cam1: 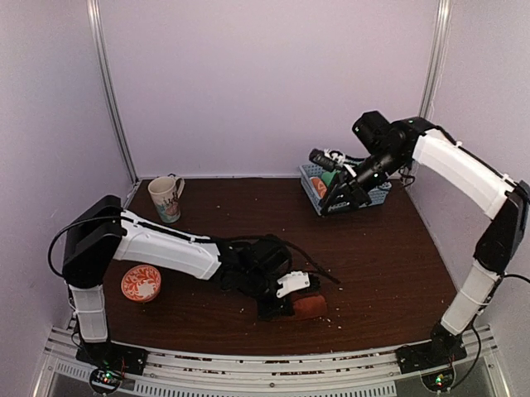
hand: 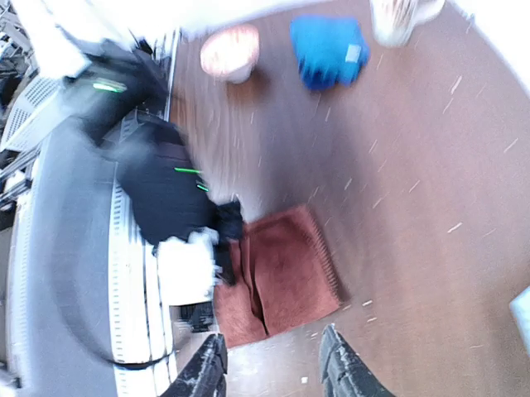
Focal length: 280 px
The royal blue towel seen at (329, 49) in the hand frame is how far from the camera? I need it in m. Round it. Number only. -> 0.44
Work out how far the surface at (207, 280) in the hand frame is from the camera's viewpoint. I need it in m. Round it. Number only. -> 0.23
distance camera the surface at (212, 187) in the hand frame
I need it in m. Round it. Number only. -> 0.43
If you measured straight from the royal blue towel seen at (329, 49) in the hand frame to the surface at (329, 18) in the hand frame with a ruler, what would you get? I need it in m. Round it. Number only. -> 0.15
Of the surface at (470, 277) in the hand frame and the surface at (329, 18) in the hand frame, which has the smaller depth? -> surface at (470, 277) in the hand frame
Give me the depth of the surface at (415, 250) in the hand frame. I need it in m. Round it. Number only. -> 0.32
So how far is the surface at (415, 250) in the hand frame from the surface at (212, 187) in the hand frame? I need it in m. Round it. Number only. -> 0.31
